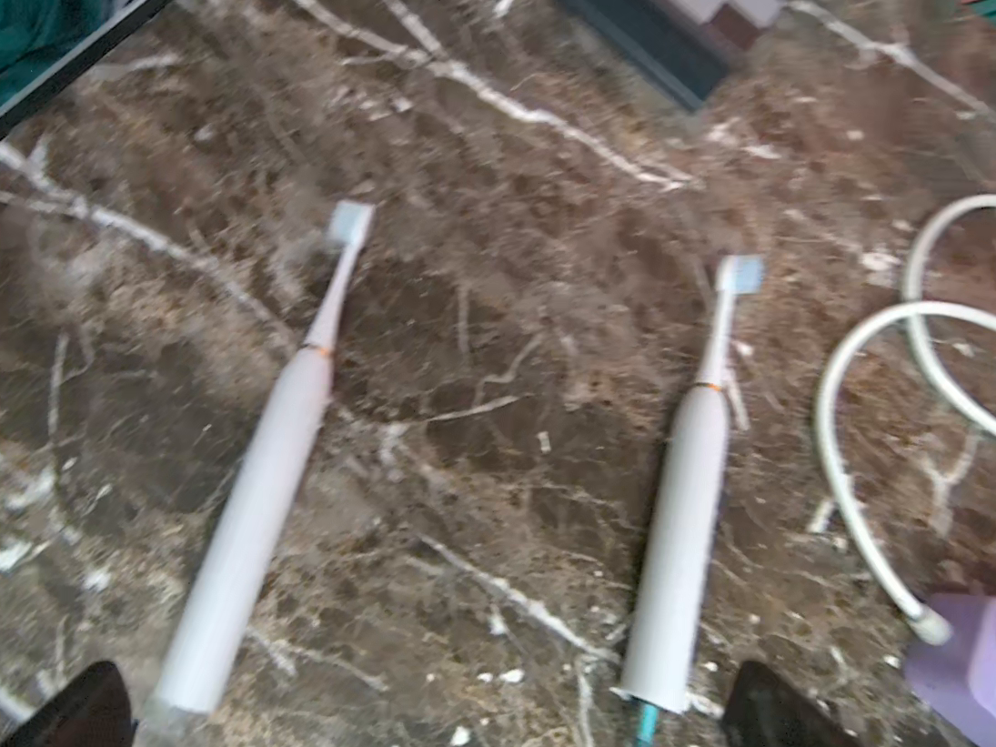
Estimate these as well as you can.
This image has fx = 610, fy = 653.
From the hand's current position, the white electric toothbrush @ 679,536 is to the right.
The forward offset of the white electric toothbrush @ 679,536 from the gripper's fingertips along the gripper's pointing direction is fourteen centimetres.
